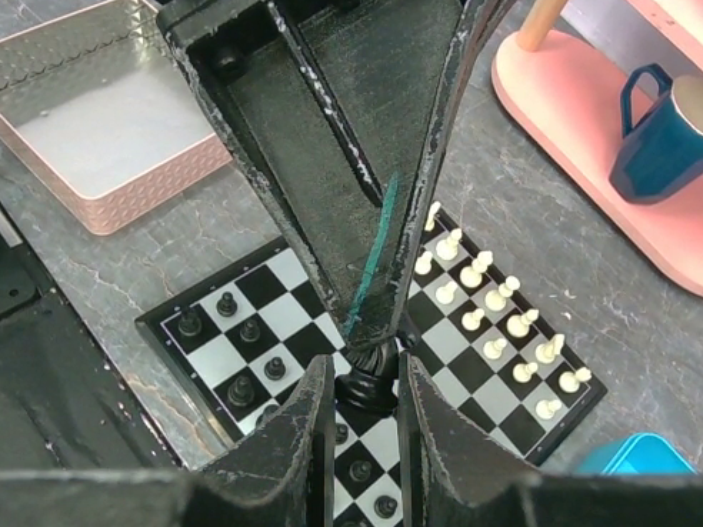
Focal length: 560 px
From the tips of the fingers, how far is it to the blue tray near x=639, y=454? Answer in a sentence.
Measured at the fingertips, my distance to the blue tray is 0.398m.

To center the gripper on the chessboard near x=239, y=337, go left or right? Answer in a sentence.
In this image, the chessboard near x=239, y=337 sits on the gripper's left.

In the left-right direction, how far is the black pawn near x=226, y=307 from the fingers? Answer in a sentence.
Measured sideways from the fingers, the position of the black pawn near x=226, y=307 is 0.109m left.

